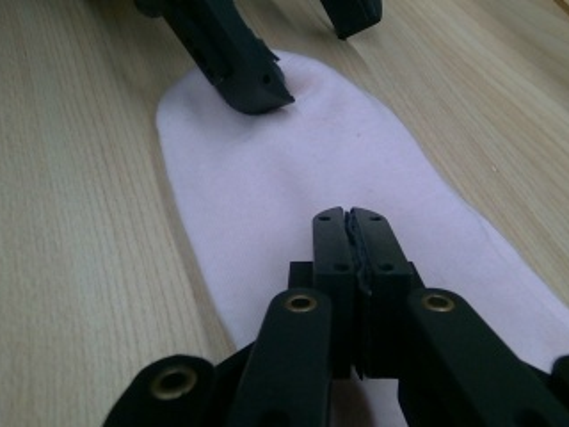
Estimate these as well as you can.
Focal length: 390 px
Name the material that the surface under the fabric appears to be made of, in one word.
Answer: Wood
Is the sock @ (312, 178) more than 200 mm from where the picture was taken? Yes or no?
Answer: no
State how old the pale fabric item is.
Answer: I can't tell the fabric item's age from this photo.
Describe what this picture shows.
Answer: A closed black robot gripper is above a pale pinkish-white piece of fabric that looks like a sock, lying on a light wood-grain surface, while another black gripper touches its far end.
